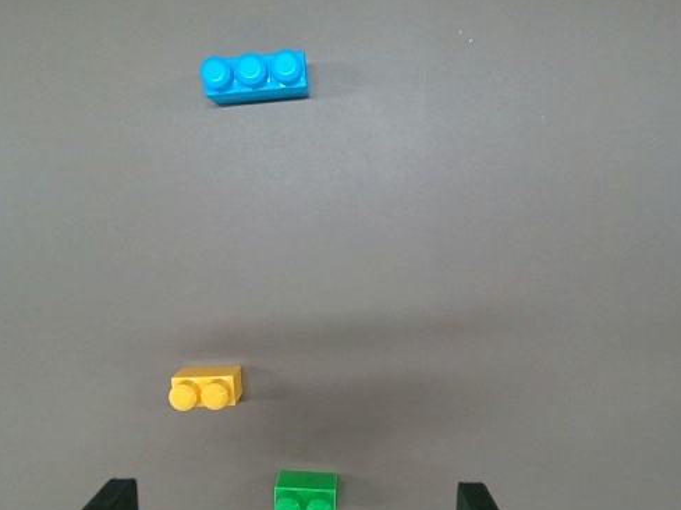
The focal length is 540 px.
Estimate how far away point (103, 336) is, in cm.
56.7
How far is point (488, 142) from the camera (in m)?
0.531
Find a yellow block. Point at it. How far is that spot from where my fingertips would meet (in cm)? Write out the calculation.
Where the fingertips would meet: pixel (300, 493), depth ≈ 16.4 cm
Yellow block: pixel (213, 388), depth ≈ 51.9 cm
Forward = object depth - fingertip depth = 51.9 - 16.4 = 35.5 cm
Right of the fingertips ≈ -10.6 cm
Down from the fingertips ≈ 3.3 cm
Distance = √(forward² + right² + down²) = √(35.5² + (-10.6)² + 3.3²) = 37.2 cm
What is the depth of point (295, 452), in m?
0.580
